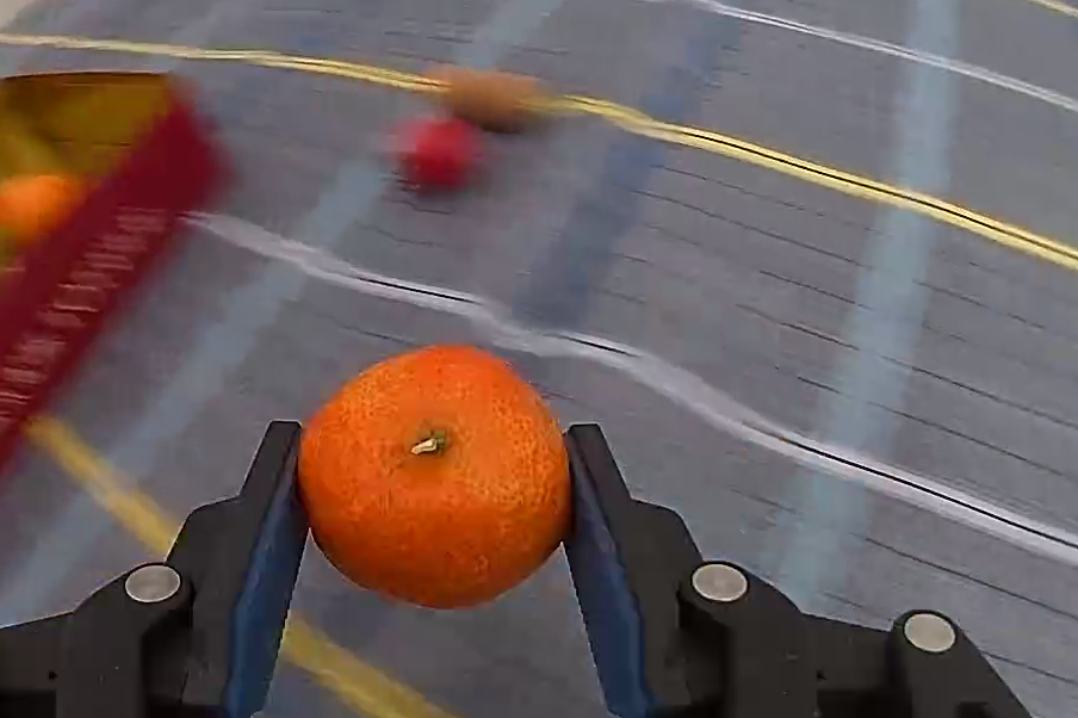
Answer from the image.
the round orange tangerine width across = 3.8 cm
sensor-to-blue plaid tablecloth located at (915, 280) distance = 20.0 cm
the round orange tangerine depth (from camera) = 9.5 cm
